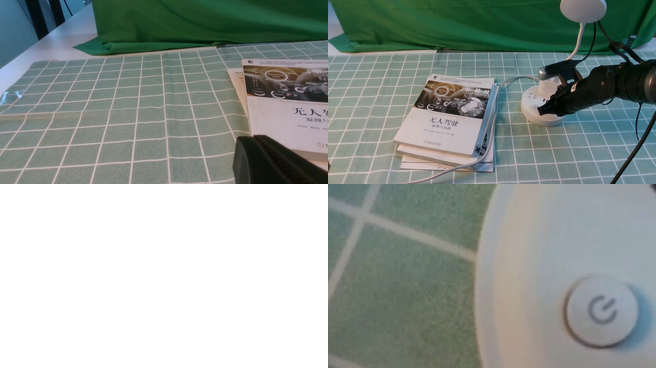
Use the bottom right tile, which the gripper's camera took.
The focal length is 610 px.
### How much jaw opening does the power button located at (601,311) require?
around 0.015 m

### How far is the power button located at (601,311) from me, looking through this camera?
around 0.125 m

